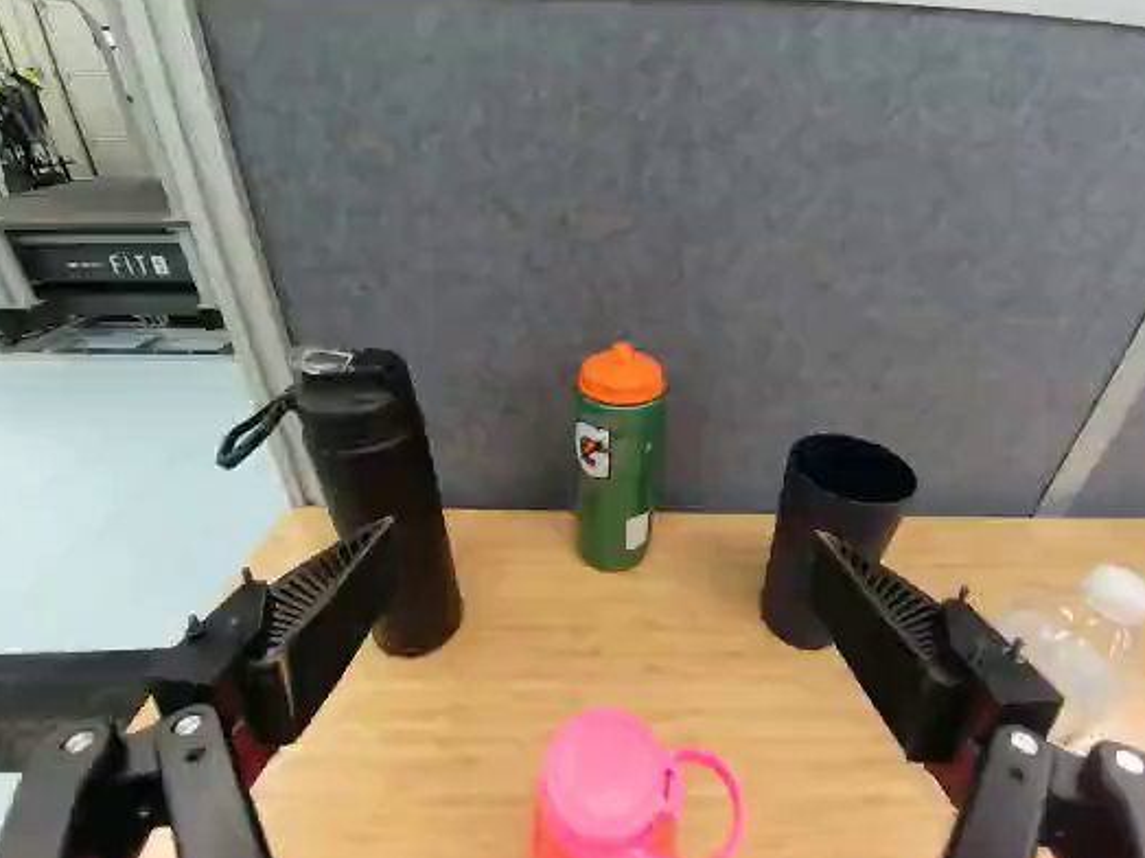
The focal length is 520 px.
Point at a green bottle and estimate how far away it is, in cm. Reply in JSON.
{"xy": [620, 467], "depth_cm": 44.2}
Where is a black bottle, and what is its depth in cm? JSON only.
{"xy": [382, 500], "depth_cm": 34.2}
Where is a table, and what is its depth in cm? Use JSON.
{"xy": [473, 751], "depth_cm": 36.8}
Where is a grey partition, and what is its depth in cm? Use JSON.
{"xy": [758, 226], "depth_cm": 45.3}
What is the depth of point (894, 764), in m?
0.37
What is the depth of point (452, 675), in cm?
41.7
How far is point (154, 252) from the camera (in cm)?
225.8
